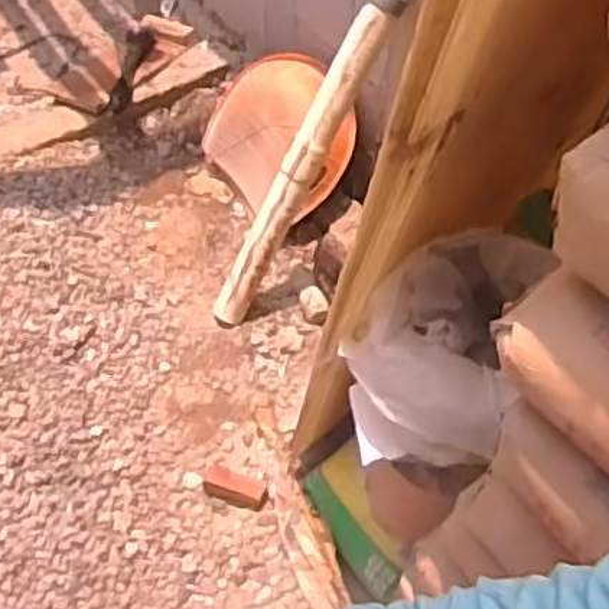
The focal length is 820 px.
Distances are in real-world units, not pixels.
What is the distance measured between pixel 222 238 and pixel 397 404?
4.061ft

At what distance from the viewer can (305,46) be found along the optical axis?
7.463 ft

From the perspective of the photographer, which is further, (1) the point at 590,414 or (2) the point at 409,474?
(2) the point at 409,474

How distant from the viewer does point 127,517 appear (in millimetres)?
1625

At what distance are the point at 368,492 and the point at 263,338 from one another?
59.1cm

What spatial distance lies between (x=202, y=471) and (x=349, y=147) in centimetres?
85.0

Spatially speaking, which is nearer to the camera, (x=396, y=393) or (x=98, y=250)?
(x=396, y=393)

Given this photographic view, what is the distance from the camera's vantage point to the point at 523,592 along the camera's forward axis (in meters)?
0.367

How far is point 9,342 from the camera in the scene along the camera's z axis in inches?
69.48

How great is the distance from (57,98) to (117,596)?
1.655 metres

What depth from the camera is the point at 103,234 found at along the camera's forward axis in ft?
7.264

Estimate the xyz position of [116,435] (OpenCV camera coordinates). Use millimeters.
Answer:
(-396, 277, 1744)

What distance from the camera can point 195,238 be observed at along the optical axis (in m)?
2.220

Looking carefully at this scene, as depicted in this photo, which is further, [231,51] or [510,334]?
[231,51]

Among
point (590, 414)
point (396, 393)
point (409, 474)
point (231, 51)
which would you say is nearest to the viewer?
point (590, 414)

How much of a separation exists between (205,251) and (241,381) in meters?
0.454

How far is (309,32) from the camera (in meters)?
2.231

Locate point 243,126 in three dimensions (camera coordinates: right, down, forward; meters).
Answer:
(-0.160, -0.469, 2.168)

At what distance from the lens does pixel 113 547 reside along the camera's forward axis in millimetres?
1569

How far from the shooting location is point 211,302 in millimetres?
2044

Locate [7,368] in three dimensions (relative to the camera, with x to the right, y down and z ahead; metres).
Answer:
(-0.614, 0.134, 1.727)

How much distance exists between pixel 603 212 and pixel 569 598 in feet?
1.050

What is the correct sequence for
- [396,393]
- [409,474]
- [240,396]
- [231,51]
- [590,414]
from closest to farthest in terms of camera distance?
[590,414]
[396,393]
[409,474]
[240,396]
[231,51]
